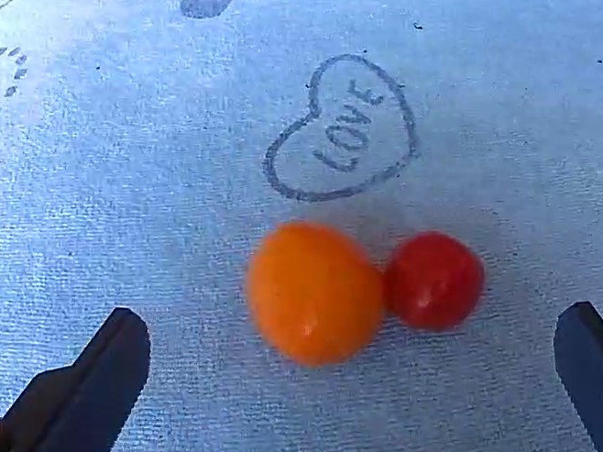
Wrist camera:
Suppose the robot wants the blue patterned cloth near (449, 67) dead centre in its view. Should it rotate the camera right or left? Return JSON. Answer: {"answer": "right"}
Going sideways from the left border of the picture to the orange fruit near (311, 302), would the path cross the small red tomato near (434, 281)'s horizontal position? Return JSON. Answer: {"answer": "no"}
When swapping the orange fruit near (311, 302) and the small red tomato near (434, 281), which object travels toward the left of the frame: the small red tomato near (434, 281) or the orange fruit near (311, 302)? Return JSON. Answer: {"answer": "the small red tomato"}
